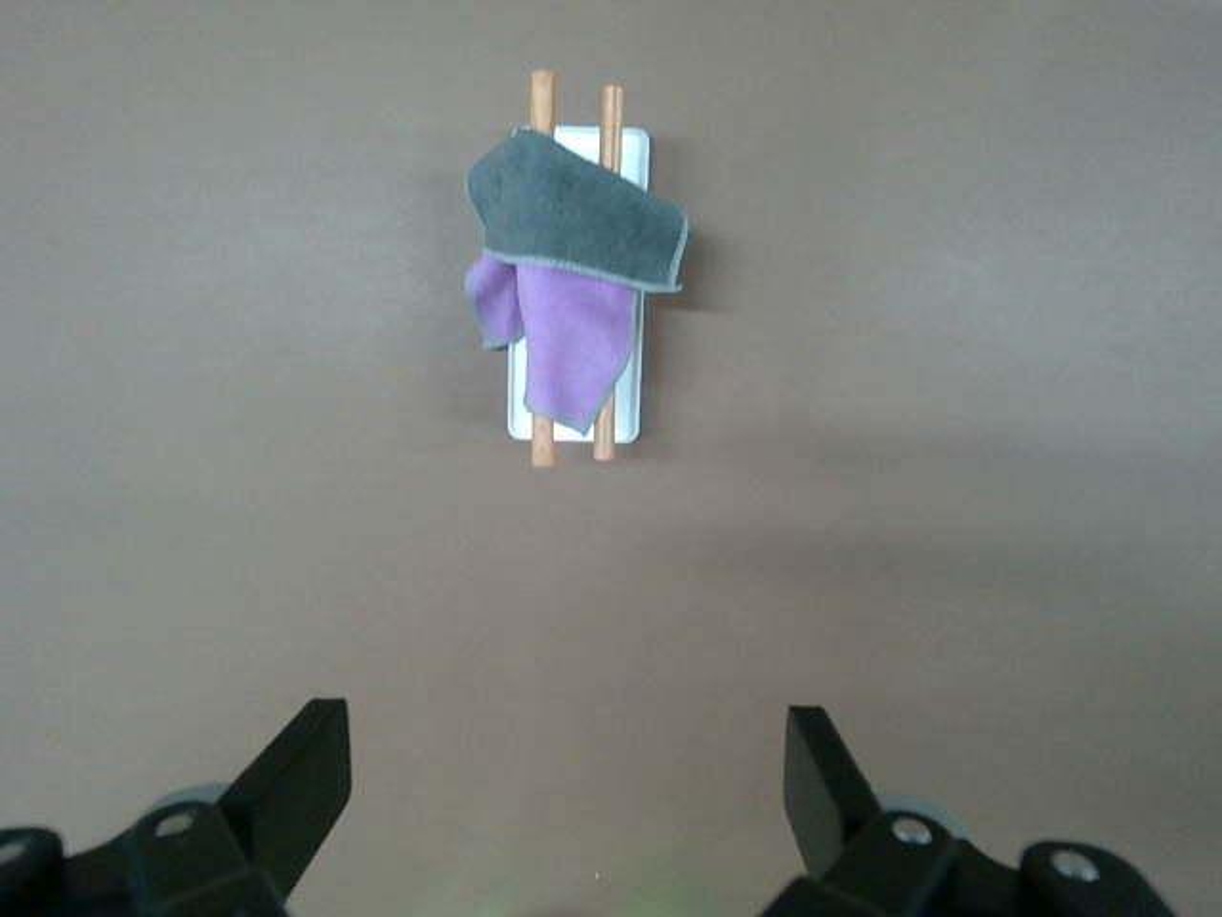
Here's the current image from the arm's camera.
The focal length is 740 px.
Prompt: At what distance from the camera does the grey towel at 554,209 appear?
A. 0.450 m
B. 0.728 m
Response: A

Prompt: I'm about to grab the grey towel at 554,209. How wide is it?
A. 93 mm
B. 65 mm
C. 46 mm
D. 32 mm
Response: B

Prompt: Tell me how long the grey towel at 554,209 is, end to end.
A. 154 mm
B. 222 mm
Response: A

